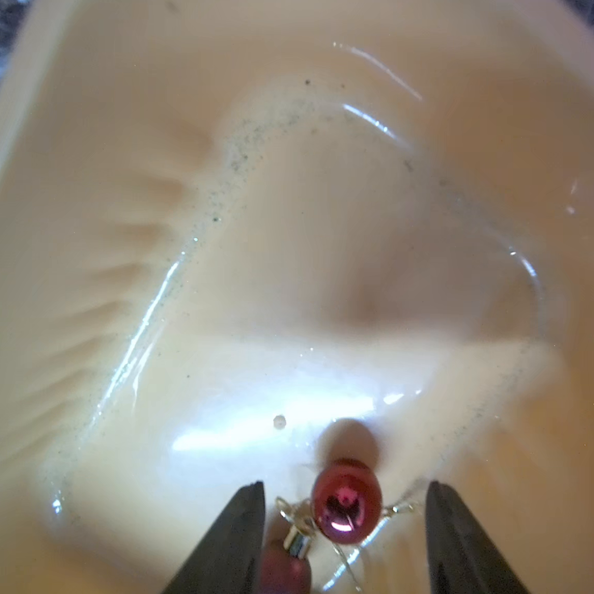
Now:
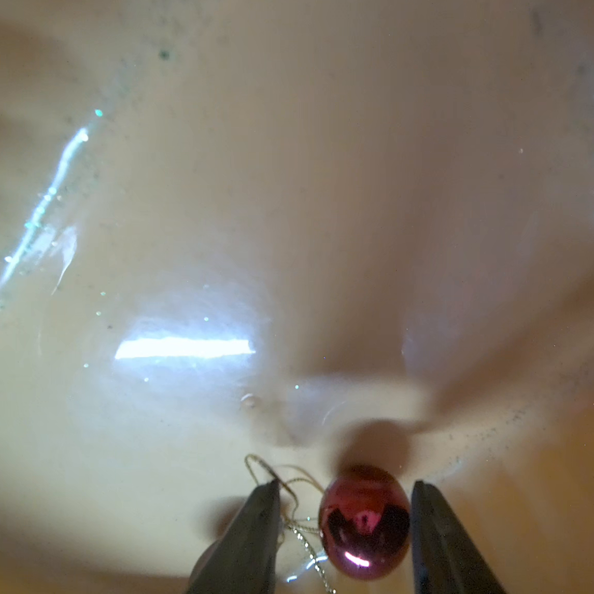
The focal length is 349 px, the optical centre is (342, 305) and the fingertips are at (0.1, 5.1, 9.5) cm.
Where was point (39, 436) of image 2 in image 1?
[142, 463]
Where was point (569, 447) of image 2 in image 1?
[520, 431]
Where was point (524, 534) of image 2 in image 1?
[493, 504]
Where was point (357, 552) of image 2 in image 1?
[341, 523]
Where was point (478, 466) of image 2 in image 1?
[458, 459]
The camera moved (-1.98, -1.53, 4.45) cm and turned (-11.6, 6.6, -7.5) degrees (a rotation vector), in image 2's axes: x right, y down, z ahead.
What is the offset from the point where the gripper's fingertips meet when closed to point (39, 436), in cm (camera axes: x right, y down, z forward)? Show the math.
Match in image 1: (142, 463)
Lens distortion: small
Without the rotation = (142, 463) rotated by (11.6, -6.6, 7.5) degrees = (84, 363)
Shift in y = 363 - 436 = -73 px
Pixels from centre = 363 - 305 = 58 px
Depth = (focal length · move down - pixels from centre · move ahead) / shift = (349 · (-1.53) - 58 · 4.45) / (-73) = (-533.97 - 258.1) / (-73) = -792.07 / (-73) = 10.9 cm
Right of the camera ≈ -9.5 cm
Down from the camera ≈ 3.8 cm
Offset = (right, down, depth) - fingertips = (-9.5, 3.8, 10.9) - (0.1, 5.1, 9.5) = (-9.6, -1.3, 1.4) cm
Between the fingers? no
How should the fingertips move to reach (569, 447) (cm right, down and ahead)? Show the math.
Match in image 1: (520, 431)
Lens distortion: small
Without the rotation = (520, 431) rotated by (11.6, -6.6, 7.5) degrees = (453, 369)
Shift in x = 453 - 569 = -116 px
Pixels from centre = 453 - 342 = 111 px
Depth = (focal length · move right - pixels from centre · move ahead) / shift = (349 · (-1.98) - 111 · 4.45) / (-116) = (-691.02 - 493.95) / (-116) = -1184.97 / (-116) = 10.2 cm
Right of the camera ≈ 6.6 cm
Down from the camera ≈ 3.9 cm
Offset = (right, down, depth) - fingertips = (6.6, 3.9, 10.2) - (0.1, 5.1, 9.5) = (6.5, -1.2, 0.7) cm
Between the fingers? no
